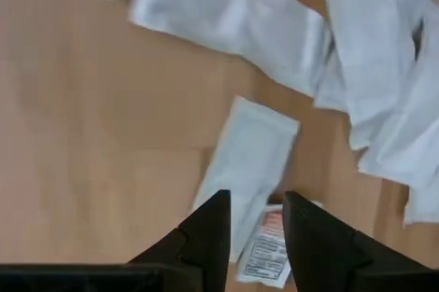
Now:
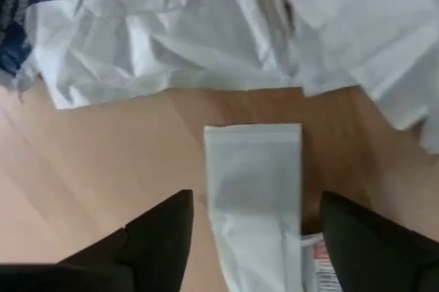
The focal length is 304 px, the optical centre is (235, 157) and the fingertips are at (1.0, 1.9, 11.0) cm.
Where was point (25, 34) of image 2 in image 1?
out of view
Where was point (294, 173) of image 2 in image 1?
[283, 154]
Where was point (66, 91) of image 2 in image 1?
[155, 13]
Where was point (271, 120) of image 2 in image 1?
[283, 111]
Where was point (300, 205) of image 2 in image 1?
[278, 180]
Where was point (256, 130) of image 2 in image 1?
[271, 114]
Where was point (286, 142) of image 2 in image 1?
[285, 130]
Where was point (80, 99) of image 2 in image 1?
[165, 25]
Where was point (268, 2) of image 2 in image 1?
[324, 36]
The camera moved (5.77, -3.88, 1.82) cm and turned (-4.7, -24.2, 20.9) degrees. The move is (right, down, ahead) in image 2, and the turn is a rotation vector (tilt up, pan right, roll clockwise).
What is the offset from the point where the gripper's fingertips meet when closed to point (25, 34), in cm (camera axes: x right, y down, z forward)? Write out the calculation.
Match in image 1: out of view, so can't triangulate
Estimated depth ≈ 10.5 cm
Right of the camera ≈ -7.4 cm
Down from the camera ≈ -4.3 cm
From the fingertips = (right, down, depth) − fingertips = (-7.4, -4.3, 10.5) − (1.0, 1.9, 11.0) = (-8.4, -6.2, -0.5) cm
Would closing now pinch that exact spot? no
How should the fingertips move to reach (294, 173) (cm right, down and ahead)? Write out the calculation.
Match in image 1: (283, 154)
Lens distortion: small
With the camera's turn undone = (283, 154) rotated by (4.7, 24.2, -20.9) degrees = (421, 80)
Disparity in x = 421 − 294 = 127 px
Pixels from centre = 421 − 235 = 186 px
Depth = (focal length × move right − pixels from centre × move ahead) ÷ disparity = (304 × 5.77 − 186 × 1.82) ÷ 127 = (1754.08 − 338.52) ÷ 127 = 1415.56 ÷ 127 = 11.1 cm
Right of the camera = (x − centre x) × depth ÷ focal length = (294 − 235) × 11.1 ÷ 304 = 2.2 cm
Down from the camera = (y − centre y) × depth ÷ focal length = (173 − 157) × 11.1 ÷ 304 = 0.6 cm
From the fingertips = (right, down, depth) − fingertips = (2.2, 0.6, 11.1) − (1.0, 1.9, 11.0) = (1.2, -1.3, 0.1) cm
Would closing now pinch that exact spot? maybe
